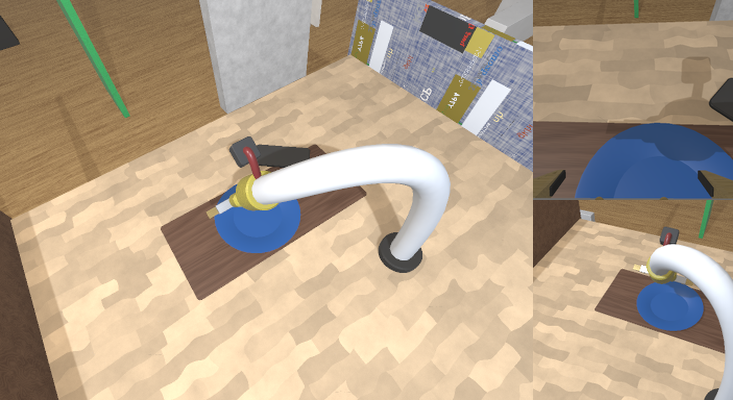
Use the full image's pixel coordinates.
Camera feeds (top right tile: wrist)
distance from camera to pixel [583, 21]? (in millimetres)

1897 millimetres.

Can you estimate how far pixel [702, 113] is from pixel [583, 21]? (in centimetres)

190.2 centimetres.

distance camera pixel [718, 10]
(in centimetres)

137.1 centimetres.

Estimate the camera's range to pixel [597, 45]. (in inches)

15.3 inches.

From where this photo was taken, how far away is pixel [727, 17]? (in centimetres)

141.4 centimetres.

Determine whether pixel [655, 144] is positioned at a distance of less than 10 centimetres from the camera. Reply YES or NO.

NO.

